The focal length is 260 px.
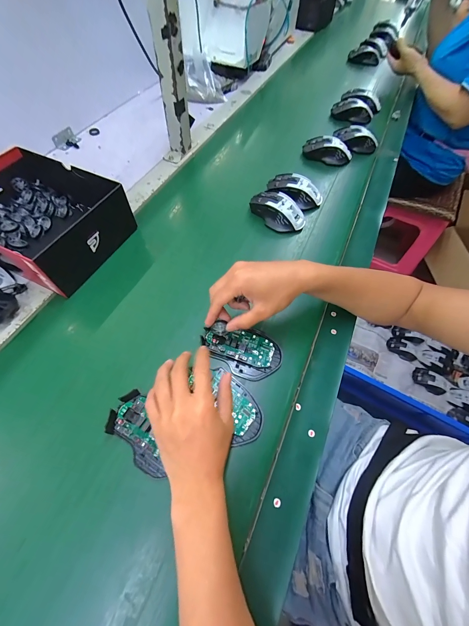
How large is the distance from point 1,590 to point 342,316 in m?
0.503

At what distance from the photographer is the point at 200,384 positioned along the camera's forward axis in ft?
0.921

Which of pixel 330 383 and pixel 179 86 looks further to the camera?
pixel 179 86

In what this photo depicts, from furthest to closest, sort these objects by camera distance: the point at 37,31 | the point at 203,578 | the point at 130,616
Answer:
the point at 37,31, the point at 130,616, the point at 203,578

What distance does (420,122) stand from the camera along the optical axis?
0.817 m

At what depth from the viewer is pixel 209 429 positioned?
25.8cm

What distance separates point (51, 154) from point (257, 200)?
511mm

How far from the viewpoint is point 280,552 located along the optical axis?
0.918ft

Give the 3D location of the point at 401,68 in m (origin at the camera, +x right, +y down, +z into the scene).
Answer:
(0.520, -0.759, 0.818)

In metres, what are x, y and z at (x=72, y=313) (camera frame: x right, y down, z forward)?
(-0.262, 0.001, 0.425)

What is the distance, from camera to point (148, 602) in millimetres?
254

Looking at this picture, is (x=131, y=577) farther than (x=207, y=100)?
No

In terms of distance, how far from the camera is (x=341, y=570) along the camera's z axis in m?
0.362

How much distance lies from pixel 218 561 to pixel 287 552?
10.1 cm

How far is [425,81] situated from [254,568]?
122.1 centimetres

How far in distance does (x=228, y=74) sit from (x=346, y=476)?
1093mm

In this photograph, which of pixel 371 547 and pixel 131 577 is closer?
pixel 131 577

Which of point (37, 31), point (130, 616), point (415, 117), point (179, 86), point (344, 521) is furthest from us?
point (415, 117)

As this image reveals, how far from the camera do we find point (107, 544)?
0.281 m

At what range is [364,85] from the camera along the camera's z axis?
98.1cm

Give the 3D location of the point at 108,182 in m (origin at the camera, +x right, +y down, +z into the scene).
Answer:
(-0.209, -0.216, 0.437)

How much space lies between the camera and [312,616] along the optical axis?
38.9 centimetres

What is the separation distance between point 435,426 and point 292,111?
128.6cm
